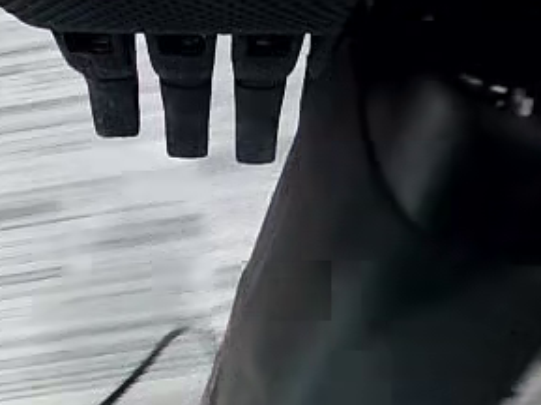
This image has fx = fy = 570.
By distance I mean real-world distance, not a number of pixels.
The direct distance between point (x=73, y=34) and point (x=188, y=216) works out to 49.1 centimetres.
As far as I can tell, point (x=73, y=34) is 11.8 centimetres from the camera.
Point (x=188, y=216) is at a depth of 60.4 centimetres.
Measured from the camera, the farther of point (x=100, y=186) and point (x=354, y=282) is point (x=100, y=186).
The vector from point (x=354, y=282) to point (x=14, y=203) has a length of 59.6 centimetres.
